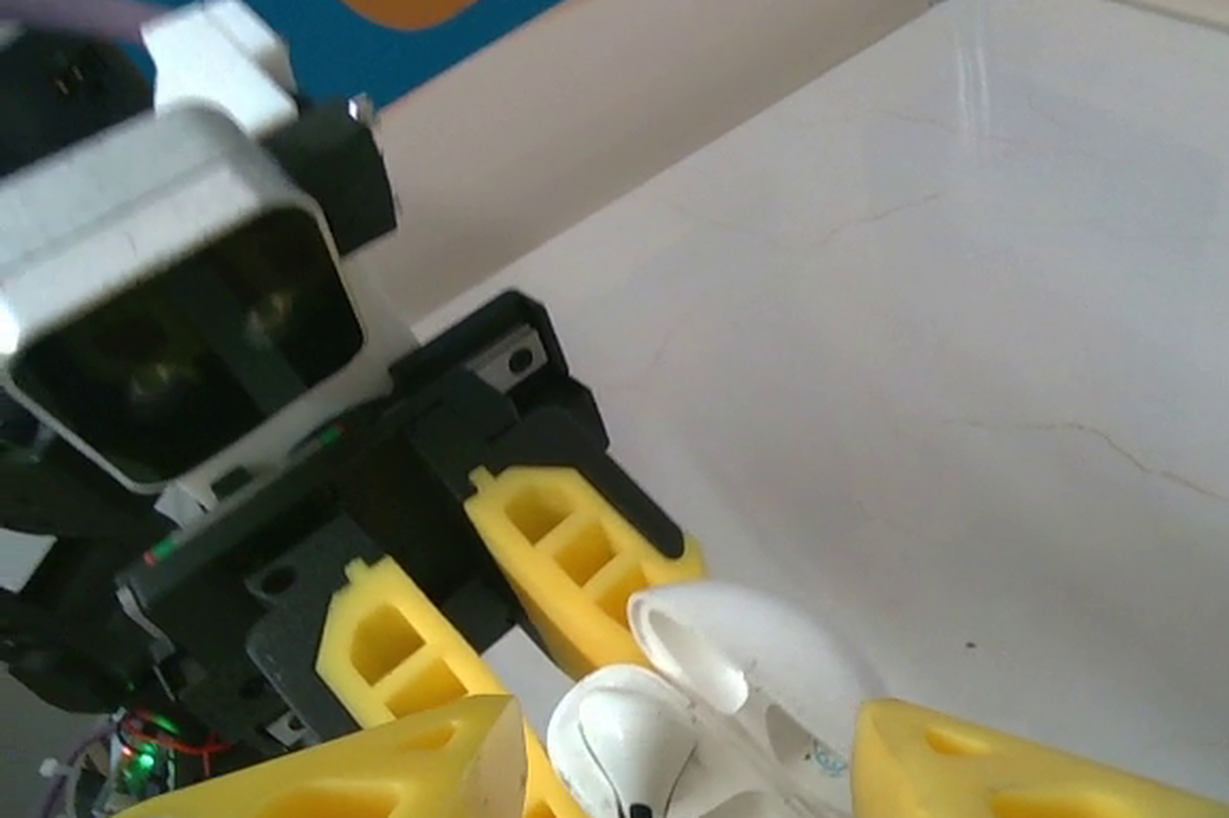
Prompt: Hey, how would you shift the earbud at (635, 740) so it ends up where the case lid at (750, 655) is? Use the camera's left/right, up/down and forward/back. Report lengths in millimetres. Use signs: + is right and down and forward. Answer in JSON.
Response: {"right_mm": 15, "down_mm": -12, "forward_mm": -3}

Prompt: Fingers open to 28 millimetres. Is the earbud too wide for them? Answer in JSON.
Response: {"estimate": false}

